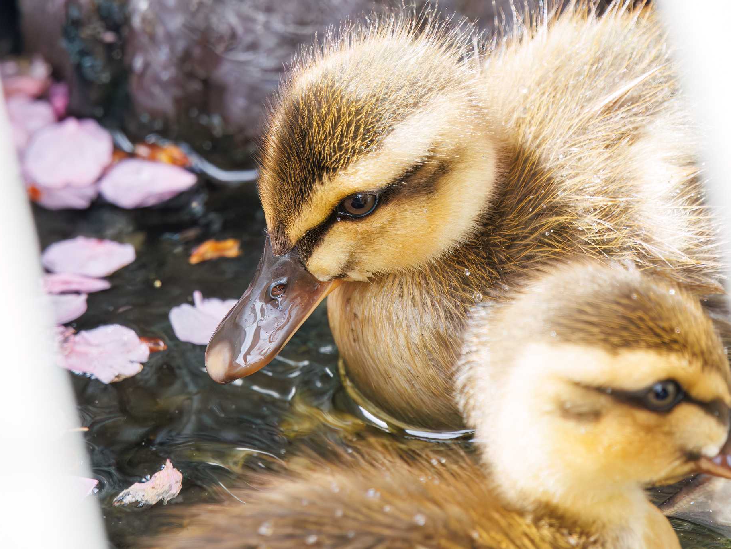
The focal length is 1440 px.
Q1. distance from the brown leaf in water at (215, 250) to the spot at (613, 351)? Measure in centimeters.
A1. Approximately 8.9 centimeters

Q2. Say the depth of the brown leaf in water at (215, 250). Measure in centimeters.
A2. Approximately 23.2 centimeters

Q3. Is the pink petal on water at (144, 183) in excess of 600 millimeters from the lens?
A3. No

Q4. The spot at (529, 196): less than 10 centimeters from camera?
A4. No

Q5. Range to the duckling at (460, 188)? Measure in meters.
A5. Approximately 0.185 meters

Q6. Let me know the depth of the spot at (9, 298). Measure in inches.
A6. Approximately 8.5 inches

